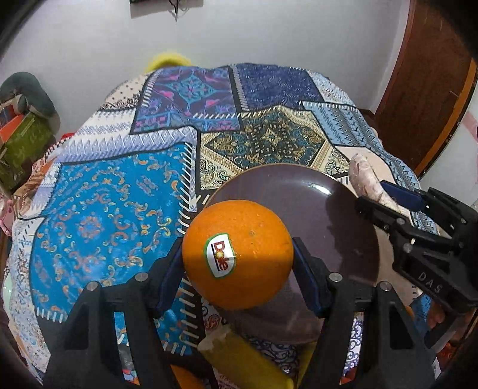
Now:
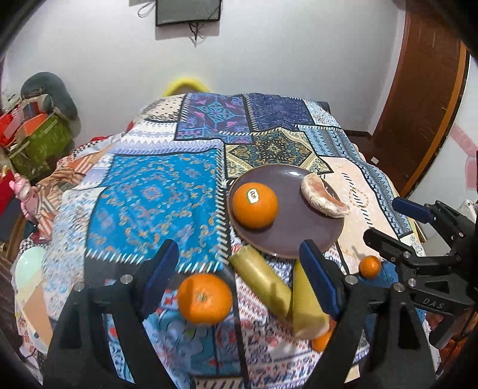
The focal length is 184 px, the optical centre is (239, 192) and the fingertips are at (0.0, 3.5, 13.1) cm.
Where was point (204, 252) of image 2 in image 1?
[164, 328]
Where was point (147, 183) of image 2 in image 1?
[85, 210]
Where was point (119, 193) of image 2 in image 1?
[52, 231]
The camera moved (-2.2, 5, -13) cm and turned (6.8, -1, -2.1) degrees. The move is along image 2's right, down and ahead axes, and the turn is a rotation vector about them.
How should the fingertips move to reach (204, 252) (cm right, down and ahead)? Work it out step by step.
Match in image 1: (164, 328)
Lens distortion: too large to triangulate
Estimated depth ~ 23.4 cm
Right of the camera ~ -4.7 cm
Down from the camera ~ 7.9 cm
From the fingertips = (right, down, depth) - fingertips = (-4.7, 7.9, 23.4) - (0.0, 3.5, 13.1) = (-4.7, 4.4, 10.3) cm
Between the fingers? no
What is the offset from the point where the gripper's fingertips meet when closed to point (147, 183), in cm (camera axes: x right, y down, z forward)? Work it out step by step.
Match in image 1: (85, 210)
Lens distortion: too large to triangulate
Estimated depth ~ 29.2 cm
Right of the camera ~ -16.1 cm
Down from the camera ~ -1.6 cm
From the fingertips = (right, down, depth) - fingertips = (-16.1, -1.6, 29.2) - (0.0, 3.5, 13.1) = (-16.1, -5.1, 16.1) cm
Between the fingers? no
